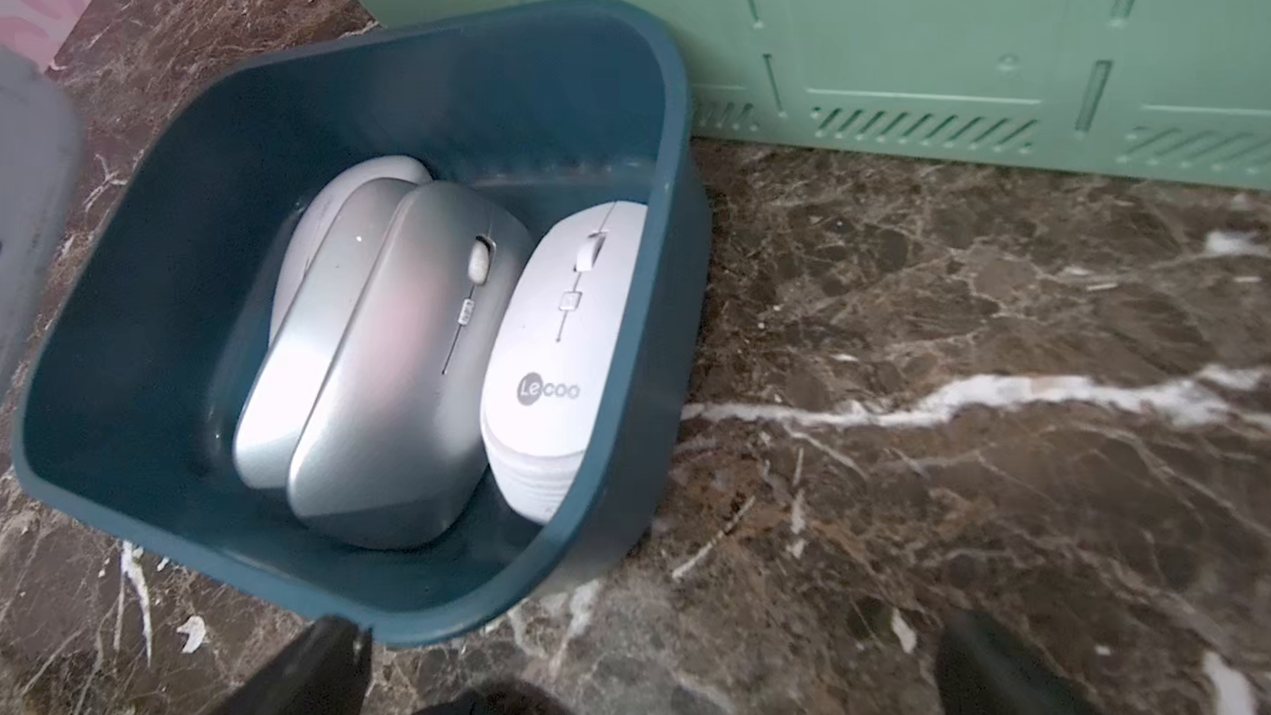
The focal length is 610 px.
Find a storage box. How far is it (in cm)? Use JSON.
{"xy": [537, 103], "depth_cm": 21.6}
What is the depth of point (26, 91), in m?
0.17
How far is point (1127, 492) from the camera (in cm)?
14.0
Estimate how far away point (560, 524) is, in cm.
11.9
